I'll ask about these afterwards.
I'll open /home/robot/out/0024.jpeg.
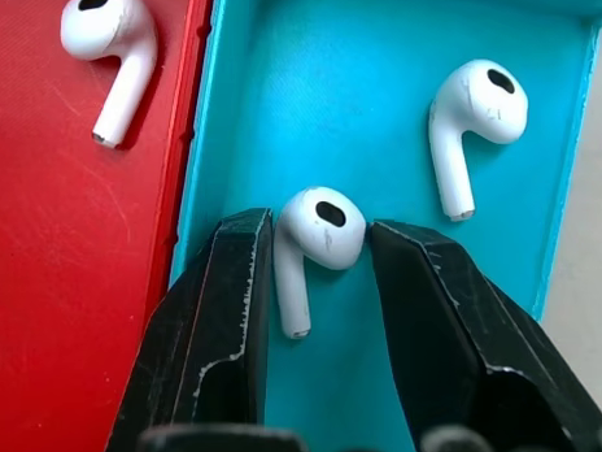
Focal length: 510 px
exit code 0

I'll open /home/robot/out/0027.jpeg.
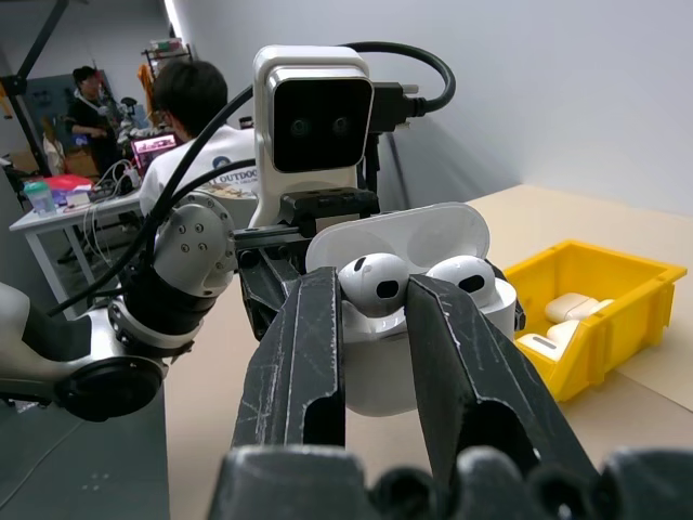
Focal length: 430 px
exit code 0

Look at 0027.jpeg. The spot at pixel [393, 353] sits 11 centimetres from the camera.
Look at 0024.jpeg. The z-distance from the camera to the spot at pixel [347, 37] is 11 centimetres.
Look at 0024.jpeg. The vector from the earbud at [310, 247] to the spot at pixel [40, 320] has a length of 7 centimetres.
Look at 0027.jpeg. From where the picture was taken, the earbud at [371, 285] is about 9 centimetres away.
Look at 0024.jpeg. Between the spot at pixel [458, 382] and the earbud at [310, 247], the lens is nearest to the spot at pixel [458, 382].
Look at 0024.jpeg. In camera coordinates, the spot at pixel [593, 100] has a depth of 11 centimetres.
